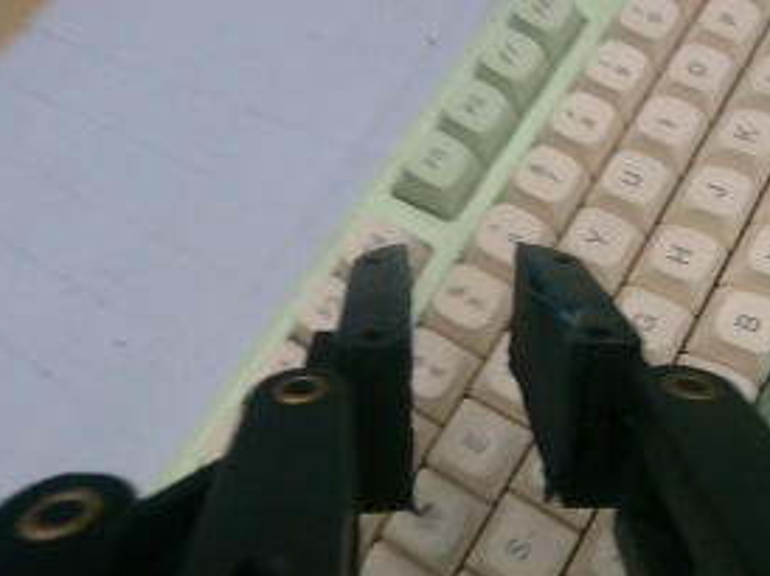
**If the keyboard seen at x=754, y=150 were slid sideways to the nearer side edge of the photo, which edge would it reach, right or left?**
Right.

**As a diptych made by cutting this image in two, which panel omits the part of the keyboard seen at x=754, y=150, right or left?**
Left.

